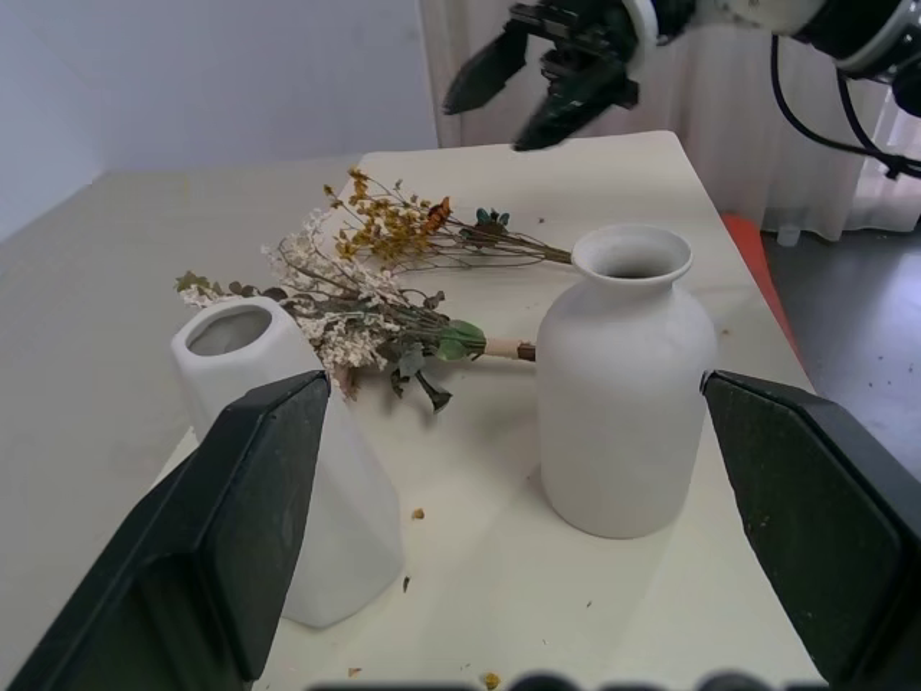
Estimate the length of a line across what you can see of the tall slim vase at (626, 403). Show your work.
Actual size: about 13.5 cm
Edge pixels: (626, 226), (626, 537)
Size in pixels = 537 - 226 = 311 px
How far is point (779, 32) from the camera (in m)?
0.34
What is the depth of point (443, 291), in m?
0.43
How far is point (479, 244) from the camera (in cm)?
47.4
